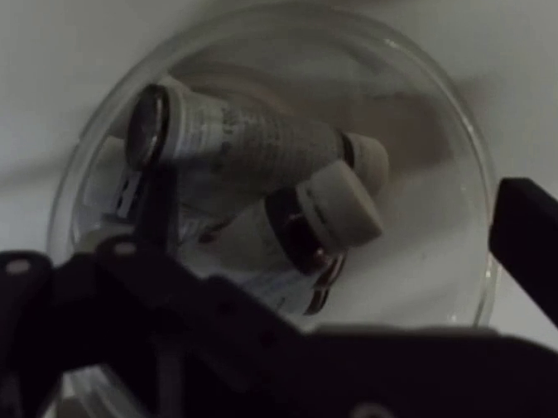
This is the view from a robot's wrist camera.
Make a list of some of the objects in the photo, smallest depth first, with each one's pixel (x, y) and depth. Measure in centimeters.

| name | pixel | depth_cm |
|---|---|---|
| small white-capped bottle | [279, 248] | 16.7 |
| small white-capped bottle | [260, 151] | 17.7 |

